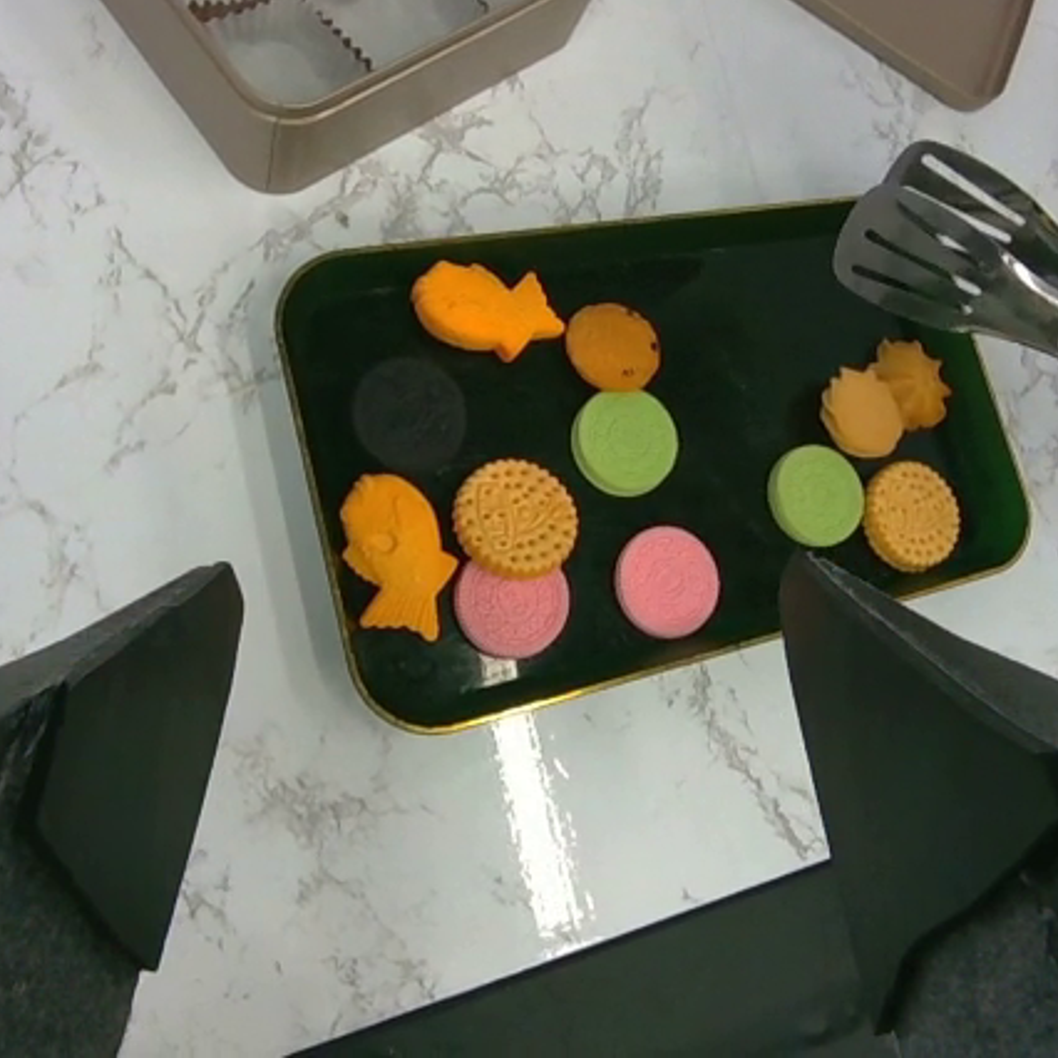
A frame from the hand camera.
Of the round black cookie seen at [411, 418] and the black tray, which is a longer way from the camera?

The black tray.

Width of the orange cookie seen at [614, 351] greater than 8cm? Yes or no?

No.

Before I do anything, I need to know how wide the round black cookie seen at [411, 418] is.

4.3cm.

